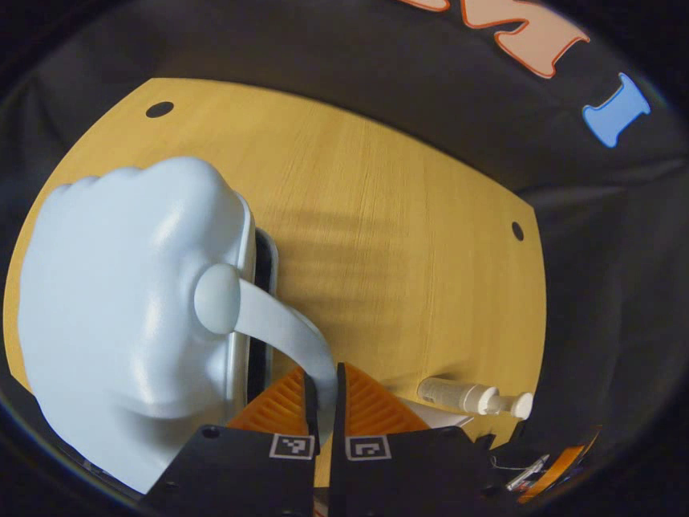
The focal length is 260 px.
In three-dimensional space, how far apart are the wooden table at pixel (381, 233) and pixel (493, 275) (inches)? Tell me briefly. -> Around 12.2 inches, point to point.
closer one? the wooden table at pixel (381, 233) / pixel (344, 378)
Answer in a sentence. -> Pixel (344, 378) is the nearer one.
For this image, is the camera closer to pixel (535, 217) or not, when compared with pixel (155, 98)? Answer yes or no. -> no
Distance from pixel (496, 135) to pixel (155, 98) (inches)? Tell me briefly. -> Best guess: 30.5 inches.
I need to know: is pixel (470, 164) nearer the camera than pixel (496, 135) is? Answer yes or no. -> no
Please compute the straight-line distance between pixel (535, 217) and pixel (344, 378). Measure in inches. Answer in a sentence. -> I'd say 36.8 inches.
30 inches — is pixel (493, 275) closer than that to the camera? Answer yes or no. -> yes
